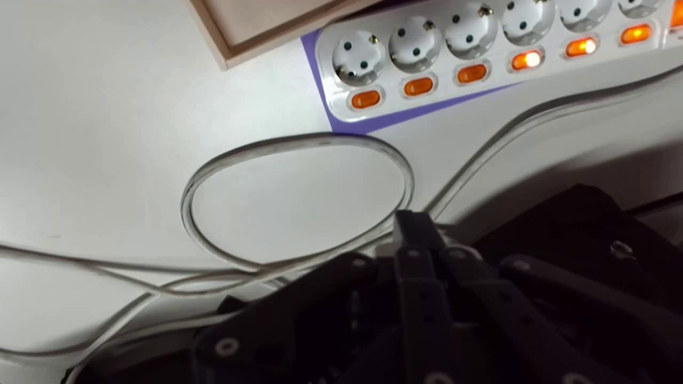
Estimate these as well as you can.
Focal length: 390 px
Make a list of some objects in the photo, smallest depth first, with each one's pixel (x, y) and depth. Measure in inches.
1. white power strip: [413, 55], 11.9 in
2. wooden tray: [236, 32], 12.0 in
3. black fabric: [575, 230], 14.5 in
4. white cable: [72, 356], 17.8 in

